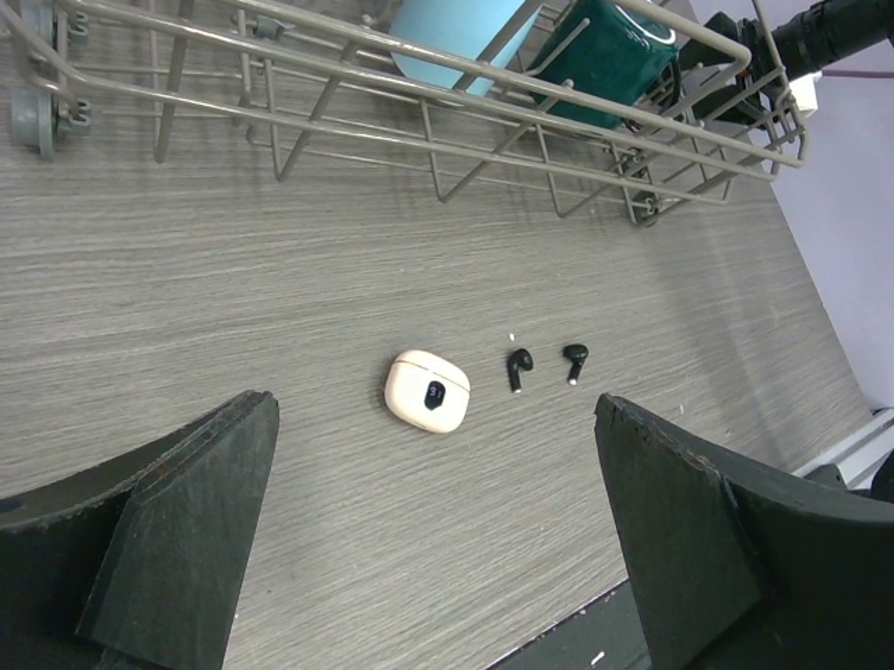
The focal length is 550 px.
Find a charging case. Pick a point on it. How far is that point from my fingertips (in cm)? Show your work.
Where the fingertips would meet: pixel (436, 405), depth ≈ 14.9 cm
Charging case: pixel (426, 390), depth ≈ 32.3 cm
Forward = object depth - fingertip depth = 32.3 - 14.9 = 17.4 cm
Right of the fingertips ≈ -0.9 cm
Down from the fingertips ≈ 1.3 cm
Distance = √(forward² + right² + down²) = √(17.4² + (-0.9)² + 1.3²) = 17.5 cm
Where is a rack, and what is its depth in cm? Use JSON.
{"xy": [243, 45], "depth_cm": 20.0}
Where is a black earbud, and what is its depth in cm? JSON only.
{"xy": [520, 359], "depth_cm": 38.6}
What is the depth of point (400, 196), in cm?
38.9
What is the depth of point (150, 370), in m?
0.27
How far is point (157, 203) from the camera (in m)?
0.30
